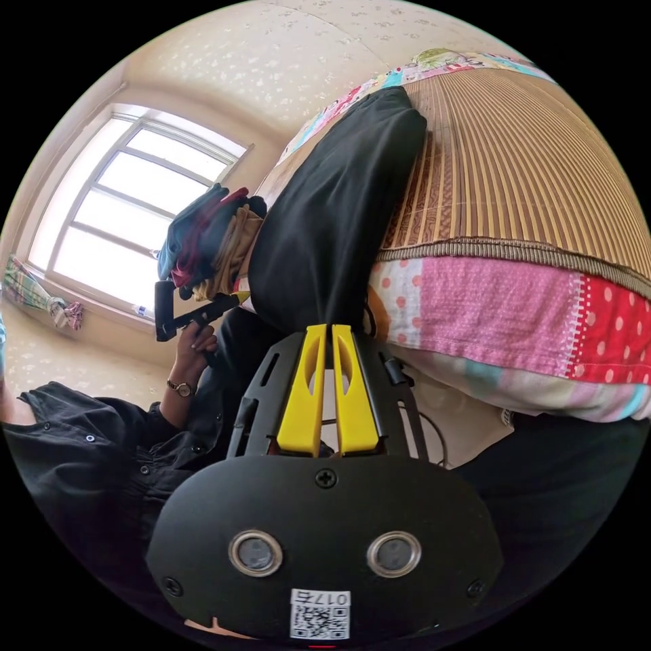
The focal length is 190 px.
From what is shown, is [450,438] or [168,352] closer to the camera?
[450,438]

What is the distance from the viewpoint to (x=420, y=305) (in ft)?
0.43

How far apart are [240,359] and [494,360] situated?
1.360 ft

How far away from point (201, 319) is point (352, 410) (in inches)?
13.63

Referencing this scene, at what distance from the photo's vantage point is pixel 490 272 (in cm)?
8.7

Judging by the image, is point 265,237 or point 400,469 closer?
point 400,469

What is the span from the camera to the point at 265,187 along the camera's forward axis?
0.78 m

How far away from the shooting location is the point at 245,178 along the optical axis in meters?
1.21

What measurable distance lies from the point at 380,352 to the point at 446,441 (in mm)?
685

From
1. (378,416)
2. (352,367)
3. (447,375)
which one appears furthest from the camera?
(447,375)

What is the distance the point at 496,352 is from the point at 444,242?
0.08 m

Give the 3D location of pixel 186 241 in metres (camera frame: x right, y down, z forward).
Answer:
(-0.346, -0.226, 0.366)

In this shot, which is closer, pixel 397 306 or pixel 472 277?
pixel 472 277

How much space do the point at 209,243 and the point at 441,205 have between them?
525 mm

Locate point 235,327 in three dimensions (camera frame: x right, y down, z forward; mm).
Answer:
(-218, -14, 428)

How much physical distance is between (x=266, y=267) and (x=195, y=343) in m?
0.20

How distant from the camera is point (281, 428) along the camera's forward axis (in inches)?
2.46

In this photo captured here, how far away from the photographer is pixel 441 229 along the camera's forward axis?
11.3 cm

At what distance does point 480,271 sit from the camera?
0.09m

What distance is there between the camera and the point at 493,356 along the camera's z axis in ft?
0.31

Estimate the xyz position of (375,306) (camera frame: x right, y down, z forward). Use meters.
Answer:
(0.043, -0.023, 0.162)

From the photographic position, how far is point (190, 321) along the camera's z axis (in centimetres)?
30.3

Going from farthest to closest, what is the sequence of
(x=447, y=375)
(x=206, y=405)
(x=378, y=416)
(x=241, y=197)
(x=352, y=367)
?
(x=241, y=197) > (x=206, y=405) > (x=447, y=375) > (x=352, y=367) > (x=378, y=416)
